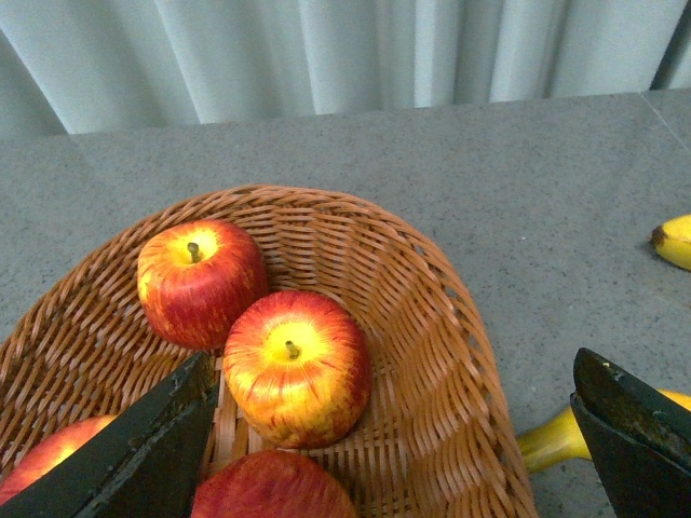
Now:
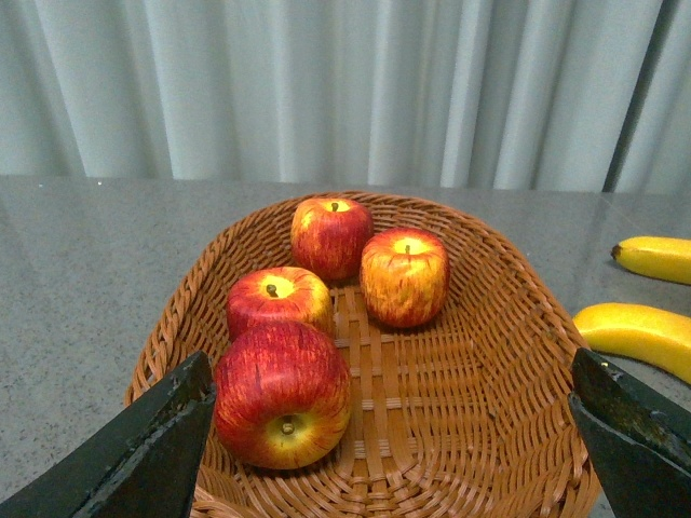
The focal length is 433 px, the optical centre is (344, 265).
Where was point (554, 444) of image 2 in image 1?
out of view
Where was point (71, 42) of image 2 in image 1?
out of view
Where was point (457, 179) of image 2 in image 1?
[436, 98]
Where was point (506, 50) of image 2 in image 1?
out of view
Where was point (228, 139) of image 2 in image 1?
[122, 75]
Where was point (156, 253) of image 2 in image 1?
[16, 284]
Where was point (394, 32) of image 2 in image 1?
out of view
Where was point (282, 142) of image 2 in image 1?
[189, 74]
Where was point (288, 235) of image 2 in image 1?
hidden
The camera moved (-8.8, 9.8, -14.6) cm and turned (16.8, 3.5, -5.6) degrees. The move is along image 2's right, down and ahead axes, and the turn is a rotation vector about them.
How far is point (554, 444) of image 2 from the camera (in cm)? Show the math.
Match in image 1: out of view, so can't triangulate
Depth ≈ 20.5 cm
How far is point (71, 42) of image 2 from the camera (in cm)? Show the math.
Match in image 1: out of view, so can't triangulate
Depth ≈ 56.2 cm
